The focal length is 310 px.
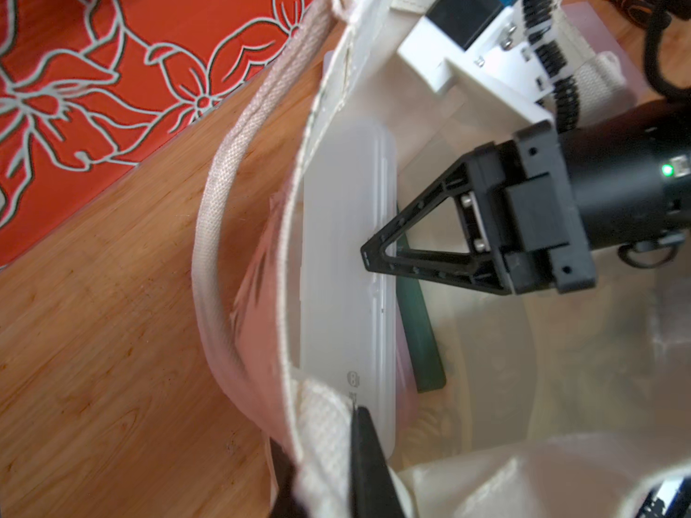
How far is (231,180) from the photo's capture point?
4.58 inches

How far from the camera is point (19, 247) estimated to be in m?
0.48

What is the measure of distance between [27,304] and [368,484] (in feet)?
1.93

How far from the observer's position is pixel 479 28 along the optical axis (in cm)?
15.4

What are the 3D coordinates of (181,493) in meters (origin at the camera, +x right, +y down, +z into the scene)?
(-0.162, 0.216, 0.311)

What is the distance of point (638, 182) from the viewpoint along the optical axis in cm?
13.5

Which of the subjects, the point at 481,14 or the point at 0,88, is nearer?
the point at 481,14

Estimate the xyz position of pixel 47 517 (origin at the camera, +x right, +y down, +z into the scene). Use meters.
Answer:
(-0.307, 0.248, 0.319)

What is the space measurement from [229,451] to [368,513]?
31.5 centimetres

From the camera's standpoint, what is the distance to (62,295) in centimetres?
43.0

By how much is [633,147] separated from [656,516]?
11.39 inches

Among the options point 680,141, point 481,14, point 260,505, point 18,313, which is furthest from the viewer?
point 18,313

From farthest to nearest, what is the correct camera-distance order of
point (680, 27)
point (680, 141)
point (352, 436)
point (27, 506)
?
point (680, 27)
point (27, 506)
point (680, 141)
point (352, 436)

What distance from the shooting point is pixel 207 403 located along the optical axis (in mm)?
343

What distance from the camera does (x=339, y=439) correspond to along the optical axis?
0.248 ft

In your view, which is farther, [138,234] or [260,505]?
[138,234]

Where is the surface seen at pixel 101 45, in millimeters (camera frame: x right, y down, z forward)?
(-340, -278, 410)

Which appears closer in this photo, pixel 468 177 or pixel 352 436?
pixel 352 436

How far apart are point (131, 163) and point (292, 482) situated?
0.62 metres

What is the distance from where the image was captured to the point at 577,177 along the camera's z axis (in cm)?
14.2

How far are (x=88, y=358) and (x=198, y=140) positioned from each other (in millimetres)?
342

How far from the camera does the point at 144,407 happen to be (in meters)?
0.35

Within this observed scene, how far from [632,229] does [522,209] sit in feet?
0.16
